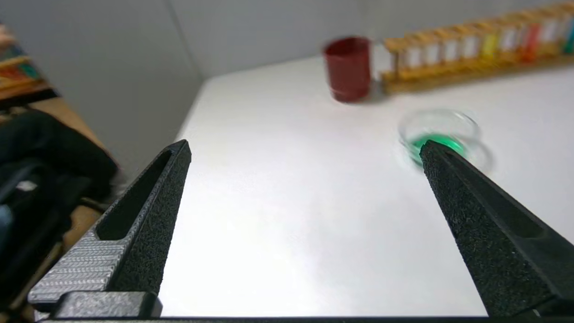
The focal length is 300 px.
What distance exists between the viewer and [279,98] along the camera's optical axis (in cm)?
58.0

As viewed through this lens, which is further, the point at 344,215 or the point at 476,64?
the point at 476,64

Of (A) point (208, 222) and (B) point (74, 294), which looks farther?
(A) point (208, 222)

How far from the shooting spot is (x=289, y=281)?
12.21 inches

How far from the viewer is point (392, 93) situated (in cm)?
50.1

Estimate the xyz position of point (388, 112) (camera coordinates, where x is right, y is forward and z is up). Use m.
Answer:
(0.161, 0.471, 0.078)

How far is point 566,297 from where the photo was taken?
0.207ft

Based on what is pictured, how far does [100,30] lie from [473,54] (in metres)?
0.80

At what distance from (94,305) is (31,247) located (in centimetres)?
131.3

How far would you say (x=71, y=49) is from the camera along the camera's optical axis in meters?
0.73

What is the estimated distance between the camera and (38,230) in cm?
106.8

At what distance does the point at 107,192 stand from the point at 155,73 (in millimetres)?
846

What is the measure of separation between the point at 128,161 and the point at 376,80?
0.86 meters

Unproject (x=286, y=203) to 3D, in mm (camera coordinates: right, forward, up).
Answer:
(0, 388, -54)

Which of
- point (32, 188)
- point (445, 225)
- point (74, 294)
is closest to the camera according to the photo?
point (74, 294)

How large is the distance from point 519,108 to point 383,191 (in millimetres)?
235

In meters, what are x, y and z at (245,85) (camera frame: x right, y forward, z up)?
(-0.091, 0.654, 0.167)

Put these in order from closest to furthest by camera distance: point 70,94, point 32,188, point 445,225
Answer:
point 445,225
point 70,94
point 32,188

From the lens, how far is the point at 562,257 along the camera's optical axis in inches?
2.68

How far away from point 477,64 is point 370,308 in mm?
427

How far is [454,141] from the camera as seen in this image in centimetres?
39.3

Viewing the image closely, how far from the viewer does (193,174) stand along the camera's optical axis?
0.48 m
